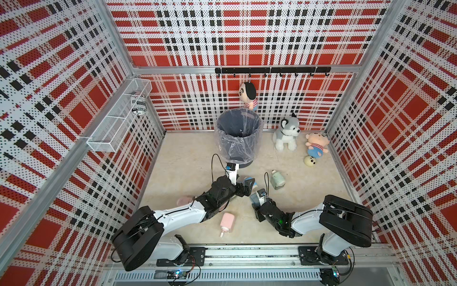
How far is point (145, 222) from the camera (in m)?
0.474
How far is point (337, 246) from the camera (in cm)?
57.2
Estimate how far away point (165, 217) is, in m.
0.482
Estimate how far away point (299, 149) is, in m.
1.140
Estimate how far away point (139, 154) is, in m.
1.000
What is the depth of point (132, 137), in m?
0.939
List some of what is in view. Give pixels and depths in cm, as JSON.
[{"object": "aluminium front rail", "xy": [249, 266], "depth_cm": 73.4}, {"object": "grey white husky plush", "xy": [287, 134], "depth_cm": 102.6}, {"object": "cream round face ball", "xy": [310, 161], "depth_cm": 103.3}, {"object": "white wire mesh shelf", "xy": [129, 106], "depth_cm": 77.1}, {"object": "green pencil sharpener", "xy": [278, 180], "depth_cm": 90.0}, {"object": "small striped can", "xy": [138, 106], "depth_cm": 77.9}]
